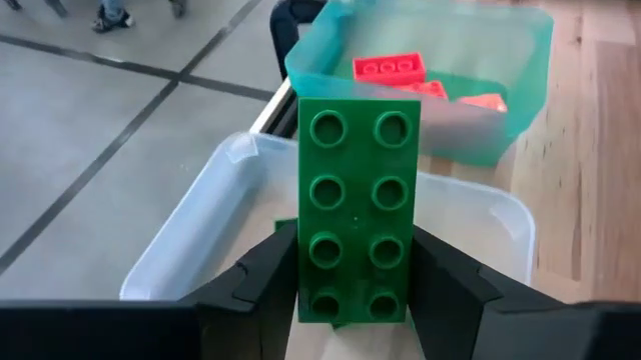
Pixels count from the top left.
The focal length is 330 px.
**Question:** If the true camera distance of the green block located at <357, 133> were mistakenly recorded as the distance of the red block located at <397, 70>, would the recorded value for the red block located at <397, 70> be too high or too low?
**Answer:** too low

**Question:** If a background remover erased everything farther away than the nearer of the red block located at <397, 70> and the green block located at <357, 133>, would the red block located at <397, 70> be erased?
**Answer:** yes

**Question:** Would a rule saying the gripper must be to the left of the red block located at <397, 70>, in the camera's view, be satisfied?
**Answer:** yes

